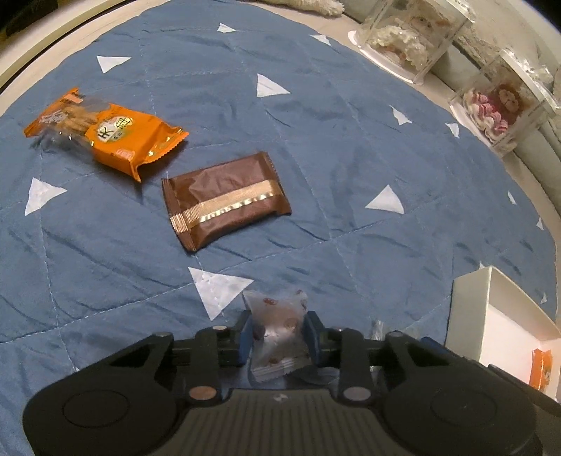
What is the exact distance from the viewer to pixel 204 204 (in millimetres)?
171

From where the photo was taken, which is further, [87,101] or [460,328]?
[460,328]

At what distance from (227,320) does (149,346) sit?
0.262 feet

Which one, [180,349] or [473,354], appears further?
[473,354]

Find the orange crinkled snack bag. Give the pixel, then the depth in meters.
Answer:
[105, 132], 0.138 meters

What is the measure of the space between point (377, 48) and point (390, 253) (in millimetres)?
458

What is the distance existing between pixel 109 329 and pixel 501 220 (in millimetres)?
502

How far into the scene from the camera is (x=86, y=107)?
138 millimetres

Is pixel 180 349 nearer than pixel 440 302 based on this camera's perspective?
Yes

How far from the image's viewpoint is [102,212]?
14.8 cm

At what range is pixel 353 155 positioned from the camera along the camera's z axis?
24.5 centimetres

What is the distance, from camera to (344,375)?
0.070 m

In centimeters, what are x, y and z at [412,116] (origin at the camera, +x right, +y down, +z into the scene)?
(19.4, -20.4, 30.8)

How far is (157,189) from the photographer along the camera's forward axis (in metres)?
0.167

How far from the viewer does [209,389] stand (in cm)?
6.2

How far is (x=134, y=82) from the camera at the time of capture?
180 millimetres

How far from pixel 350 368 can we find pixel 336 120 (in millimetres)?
257

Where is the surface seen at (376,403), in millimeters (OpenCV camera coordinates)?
(25, 38, 57)
